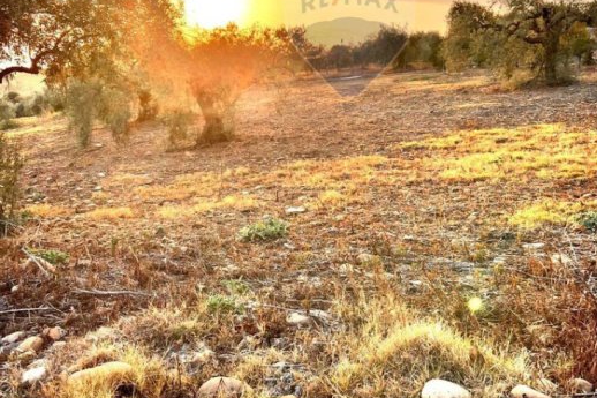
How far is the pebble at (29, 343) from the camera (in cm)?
506.2
